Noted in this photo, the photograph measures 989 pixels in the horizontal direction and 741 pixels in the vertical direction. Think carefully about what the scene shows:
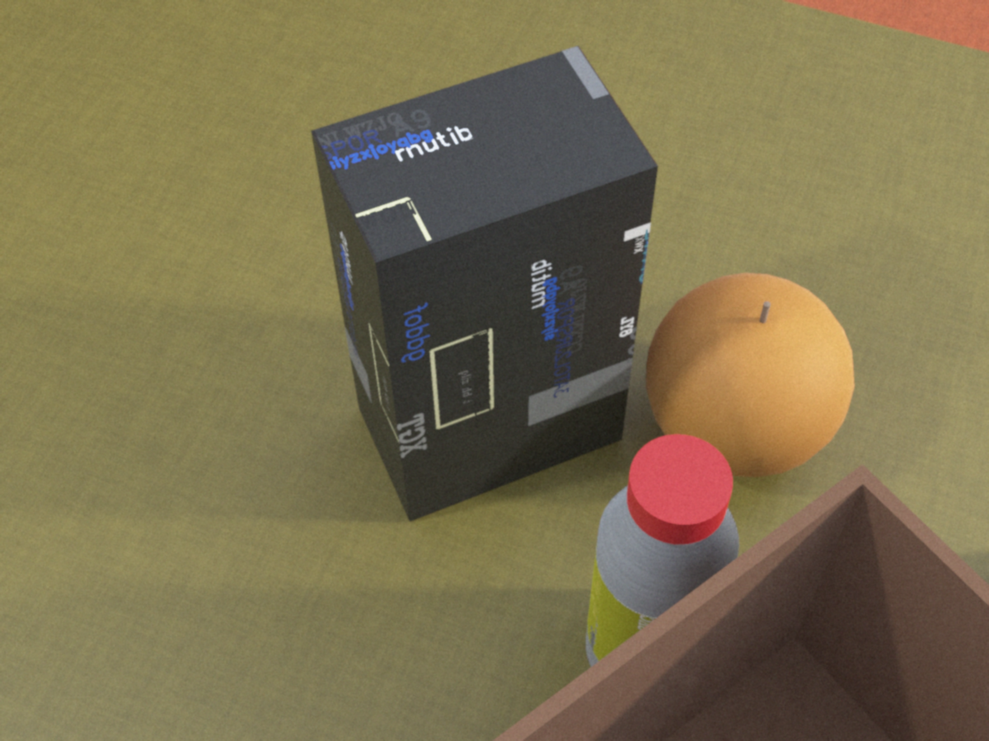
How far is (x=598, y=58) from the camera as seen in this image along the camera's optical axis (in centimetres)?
67.8

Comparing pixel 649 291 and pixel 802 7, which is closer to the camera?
pixel 649 291

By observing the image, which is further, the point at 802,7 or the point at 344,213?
the point at 802,7

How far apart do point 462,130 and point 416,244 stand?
47 millimetres

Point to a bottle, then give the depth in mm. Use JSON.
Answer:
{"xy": [659, 538], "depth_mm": 408}

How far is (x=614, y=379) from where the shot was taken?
51.6 cm

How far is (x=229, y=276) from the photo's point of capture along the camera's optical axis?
1.990 ft

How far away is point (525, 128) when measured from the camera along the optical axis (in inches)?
16.91

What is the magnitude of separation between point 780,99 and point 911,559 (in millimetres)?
312

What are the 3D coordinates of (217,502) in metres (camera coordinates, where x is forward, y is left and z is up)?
(0.545, 0.108, -0.052)

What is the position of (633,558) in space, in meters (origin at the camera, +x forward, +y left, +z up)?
(0.421, -0.042, -0.057)

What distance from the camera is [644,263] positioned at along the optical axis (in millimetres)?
462

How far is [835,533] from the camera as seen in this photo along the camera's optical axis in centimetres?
43.3

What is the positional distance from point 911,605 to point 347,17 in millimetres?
418

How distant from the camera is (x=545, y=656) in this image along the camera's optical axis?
50.9 centimetres

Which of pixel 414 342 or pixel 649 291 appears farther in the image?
pixel 649 291

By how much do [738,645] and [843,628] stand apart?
0.135 ft

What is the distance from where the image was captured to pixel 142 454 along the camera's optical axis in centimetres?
55.8
